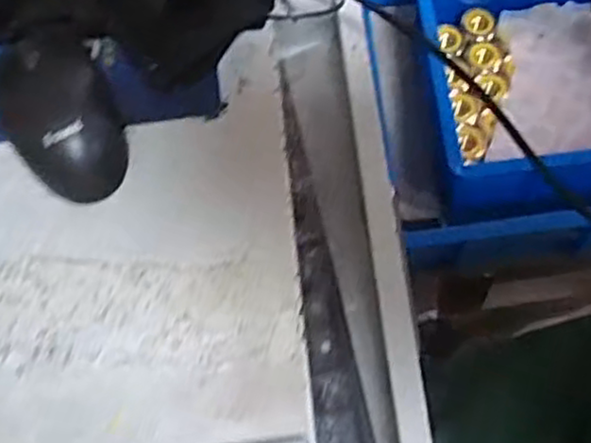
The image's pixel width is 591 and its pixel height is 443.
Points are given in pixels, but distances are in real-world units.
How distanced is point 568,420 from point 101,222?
31.2cm

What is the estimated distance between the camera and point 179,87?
0.415m

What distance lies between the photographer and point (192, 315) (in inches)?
14.63

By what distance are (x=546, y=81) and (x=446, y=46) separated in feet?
0.382

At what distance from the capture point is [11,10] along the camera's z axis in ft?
1.376

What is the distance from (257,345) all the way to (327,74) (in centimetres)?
21.5

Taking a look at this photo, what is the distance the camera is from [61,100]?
400 millimetres

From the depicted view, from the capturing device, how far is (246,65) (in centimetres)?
41.7

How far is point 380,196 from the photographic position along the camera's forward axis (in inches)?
16.58

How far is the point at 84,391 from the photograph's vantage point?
1.196ft

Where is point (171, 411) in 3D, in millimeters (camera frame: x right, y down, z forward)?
(-59, 92, 356)

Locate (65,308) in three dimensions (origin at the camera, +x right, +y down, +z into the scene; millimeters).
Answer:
(-119, 44, 380)

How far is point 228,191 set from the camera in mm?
394

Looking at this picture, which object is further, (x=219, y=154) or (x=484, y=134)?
(x=484, y=134)

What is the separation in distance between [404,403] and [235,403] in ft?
0.306

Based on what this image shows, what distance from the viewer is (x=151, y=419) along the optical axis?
356 millimetres

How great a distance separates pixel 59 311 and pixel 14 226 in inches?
2.17

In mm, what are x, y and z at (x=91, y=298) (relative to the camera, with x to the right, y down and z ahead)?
(-106, 39, 381)

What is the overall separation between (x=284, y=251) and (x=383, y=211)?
0.075 meters
